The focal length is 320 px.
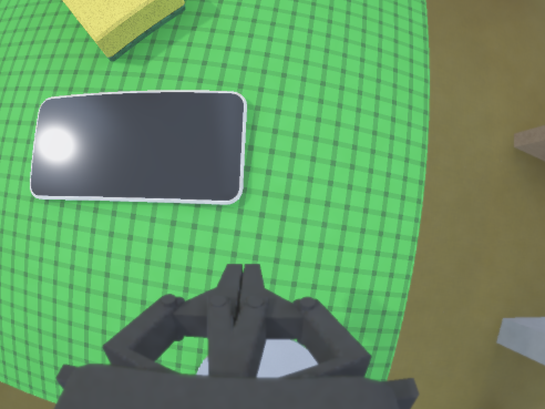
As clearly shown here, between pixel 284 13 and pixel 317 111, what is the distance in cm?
7.8

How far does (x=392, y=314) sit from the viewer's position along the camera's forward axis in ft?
0.667

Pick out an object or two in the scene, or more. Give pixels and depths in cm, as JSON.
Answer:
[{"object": "phone", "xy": [141, 146], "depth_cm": 18.1}]

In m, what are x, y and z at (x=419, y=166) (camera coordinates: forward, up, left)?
(0.209, 0.027, -0.102)

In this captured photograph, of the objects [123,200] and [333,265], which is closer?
[123,200]

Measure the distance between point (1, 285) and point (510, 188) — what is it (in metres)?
1.538

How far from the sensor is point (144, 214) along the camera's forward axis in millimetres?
188

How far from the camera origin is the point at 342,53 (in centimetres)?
20.6

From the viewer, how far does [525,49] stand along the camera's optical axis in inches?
46.54

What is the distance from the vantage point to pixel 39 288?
0.176m

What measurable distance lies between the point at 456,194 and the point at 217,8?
1.151 meters

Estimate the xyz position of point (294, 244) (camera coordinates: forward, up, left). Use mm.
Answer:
(197, -24, -13)

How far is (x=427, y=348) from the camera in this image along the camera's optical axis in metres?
1.049

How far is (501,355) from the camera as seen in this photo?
1.096 meters

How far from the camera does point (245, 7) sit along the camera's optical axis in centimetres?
20.0

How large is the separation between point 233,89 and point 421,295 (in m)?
1.097
